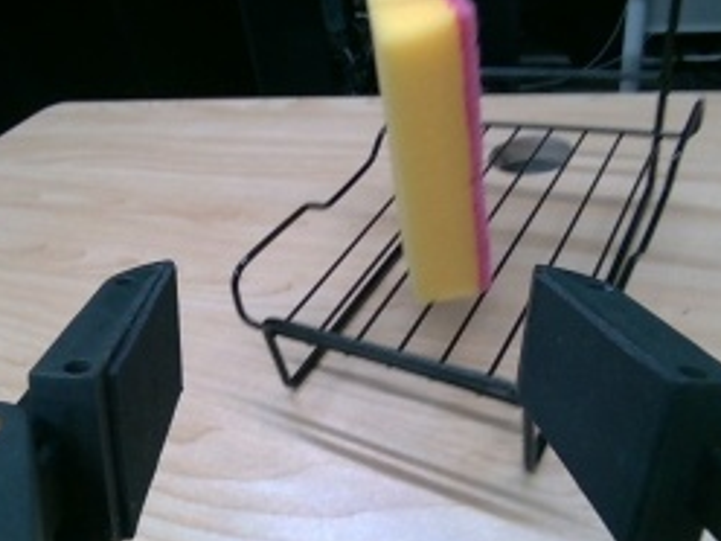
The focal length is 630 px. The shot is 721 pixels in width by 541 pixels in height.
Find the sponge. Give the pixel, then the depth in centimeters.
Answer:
(428,126), 21.1 centimeters

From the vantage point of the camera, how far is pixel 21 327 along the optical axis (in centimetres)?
35.9

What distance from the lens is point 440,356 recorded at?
0.282m

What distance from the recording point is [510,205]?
14.35 inches

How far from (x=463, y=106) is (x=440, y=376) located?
90mm

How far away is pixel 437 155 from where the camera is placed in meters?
0.218

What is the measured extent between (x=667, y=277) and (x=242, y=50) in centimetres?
166.6

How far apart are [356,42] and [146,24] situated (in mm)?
622

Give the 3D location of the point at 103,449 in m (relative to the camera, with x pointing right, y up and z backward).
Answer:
(-0.028, -0.020, -0.067)

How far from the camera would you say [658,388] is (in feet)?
0.238

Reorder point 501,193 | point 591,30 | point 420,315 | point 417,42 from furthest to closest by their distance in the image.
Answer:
point 591,30 → point 501,193 → point 420,315 → point 417,42

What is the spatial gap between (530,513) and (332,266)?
6.69 inches

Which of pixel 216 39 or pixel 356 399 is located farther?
pixel 216 39

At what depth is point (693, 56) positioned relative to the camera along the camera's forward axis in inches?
70.52

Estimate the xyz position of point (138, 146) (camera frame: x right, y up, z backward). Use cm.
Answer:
(-19.6, 10.9, -54.3)

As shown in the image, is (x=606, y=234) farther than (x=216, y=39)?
No

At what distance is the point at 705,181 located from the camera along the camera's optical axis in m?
0.349

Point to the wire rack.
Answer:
(338, 301)

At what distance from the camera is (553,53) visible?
200.9 cm
